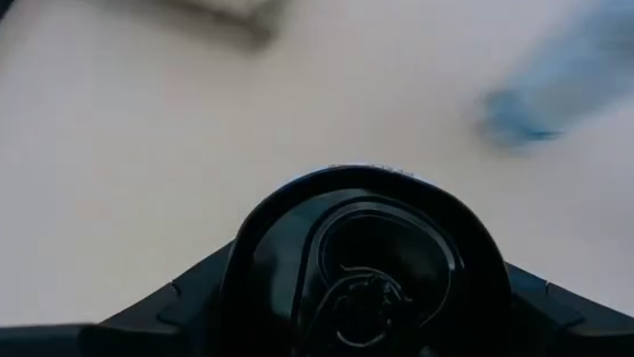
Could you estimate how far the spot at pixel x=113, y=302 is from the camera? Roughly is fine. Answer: The spot at pixel x=113, y=302 sits about 22 cm away.
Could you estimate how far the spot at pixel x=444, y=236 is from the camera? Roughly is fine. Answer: The spot at pixel x=444, y=236 sits about 8 cm away.
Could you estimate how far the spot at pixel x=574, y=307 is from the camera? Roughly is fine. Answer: The spot at pixel x=574, y=307 sits about 6 cm away.
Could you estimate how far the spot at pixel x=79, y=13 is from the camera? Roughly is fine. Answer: The spot at pixel x=79, y=13 sits about 28 cm away.
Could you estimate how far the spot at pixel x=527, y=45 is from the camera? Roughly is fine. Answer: The spot at pixel x=527, y=45 sits about 33 cm away.
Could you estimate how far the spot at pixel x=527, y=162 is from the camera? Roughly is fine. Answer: The spot at pixel x=527, y=162 sits about 30 cm away.
